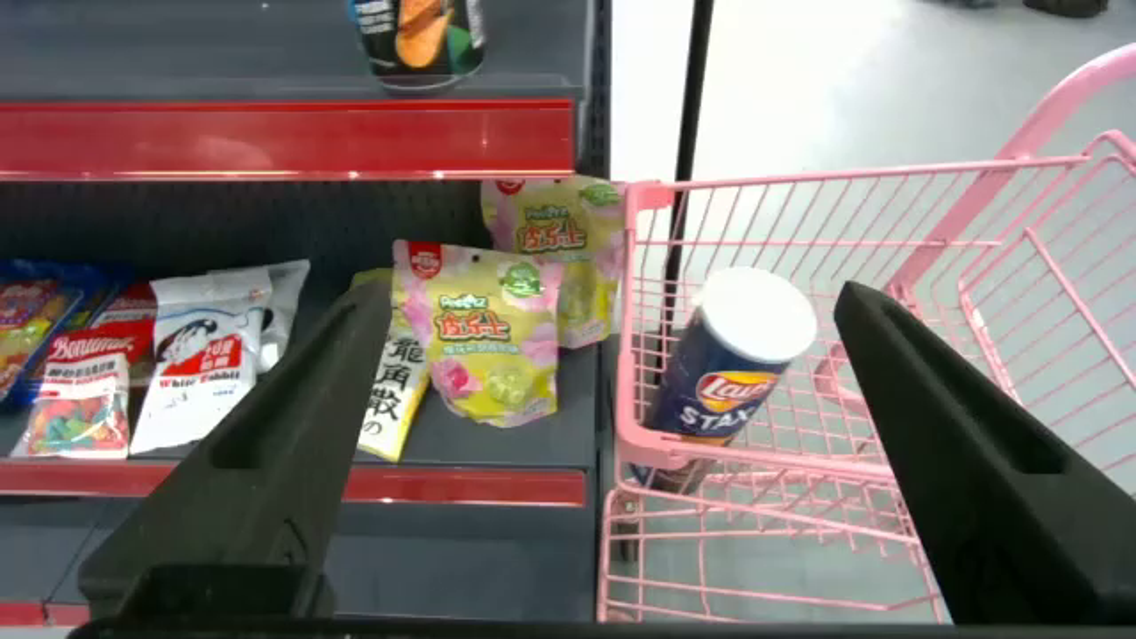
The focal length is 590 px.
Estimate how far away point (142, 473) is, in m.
0.65
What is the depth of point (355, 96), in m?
0.31
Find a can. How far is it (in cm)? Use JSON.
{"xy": [751, 329], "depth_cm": 34.2}
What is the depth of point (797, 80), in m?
2.36
